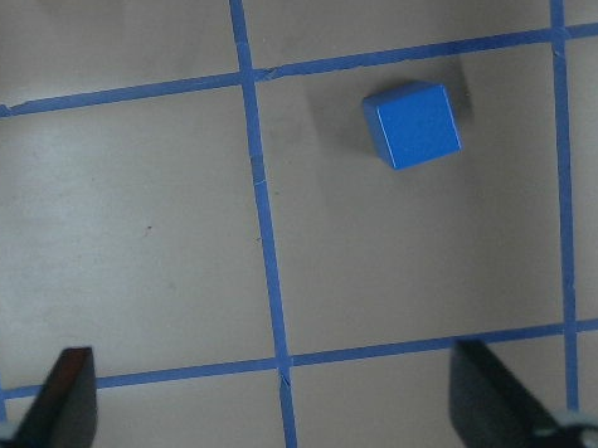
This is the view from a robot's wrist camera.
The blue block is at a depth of four hundred five millimetres.
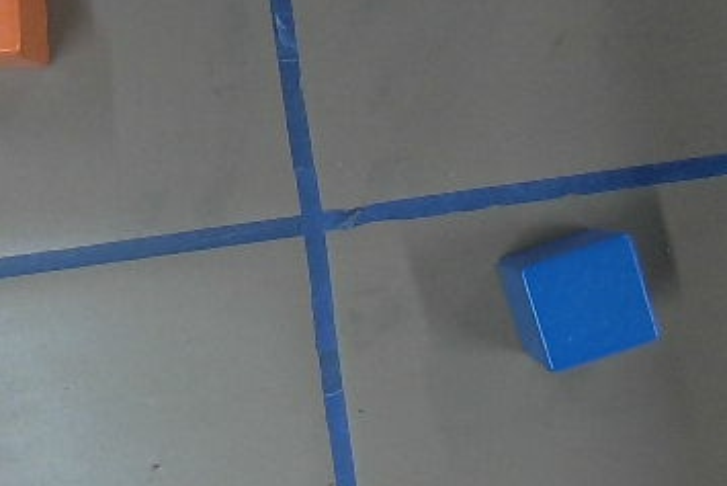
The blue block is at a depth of four hundred nine millimetres.
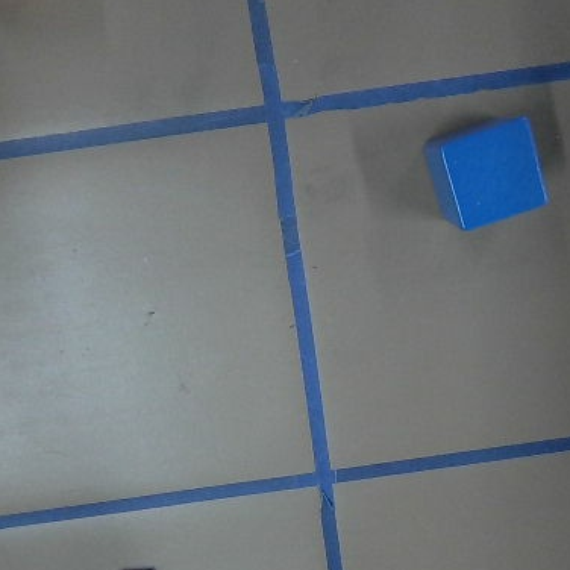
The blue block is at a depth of three hundred seventy-seven millimetres.
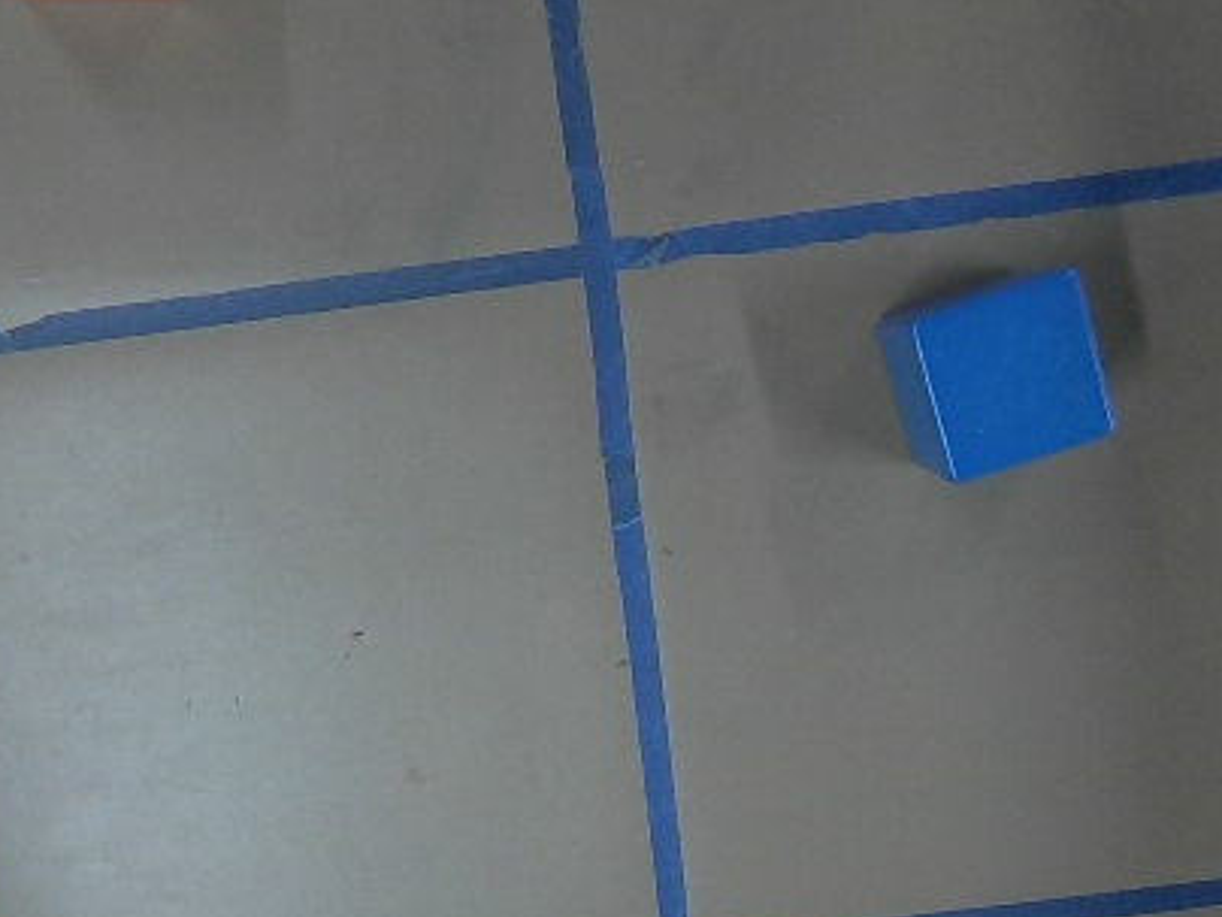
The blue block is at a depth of three hundred ninety-eight millimetres.
